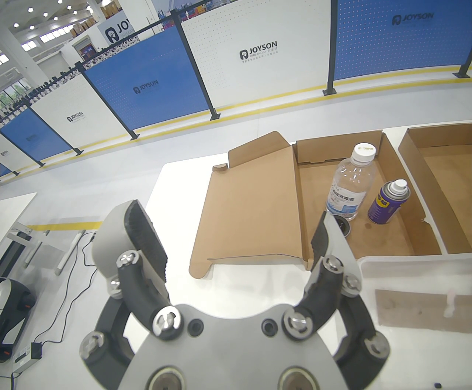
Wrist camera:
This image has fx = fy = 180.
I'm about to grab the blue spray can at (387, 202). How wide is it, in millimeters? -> 44 mm
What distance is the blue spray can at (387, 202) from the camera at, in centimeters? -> 30.4 cm
